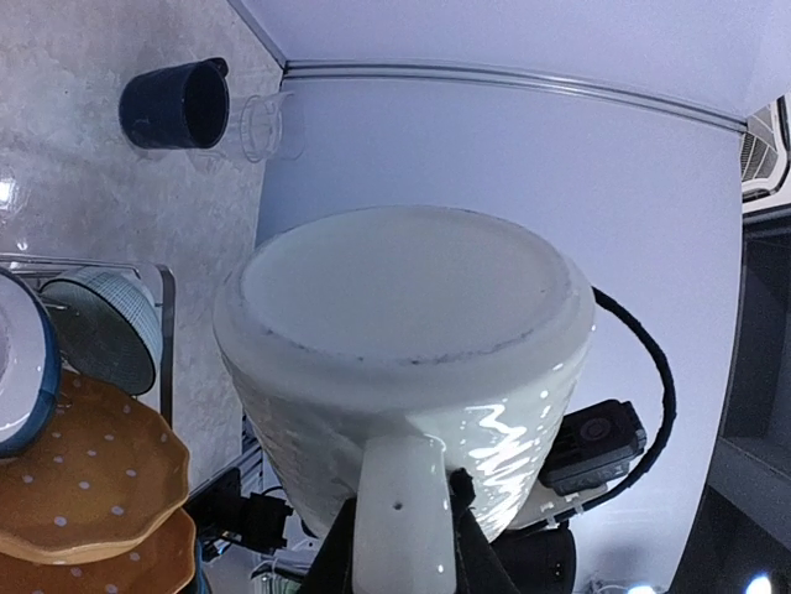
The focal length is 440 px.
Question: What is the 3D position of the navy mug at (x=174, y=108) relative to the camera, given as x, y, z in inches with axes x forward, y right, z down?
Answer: [13.2, -7.9, -6.7]

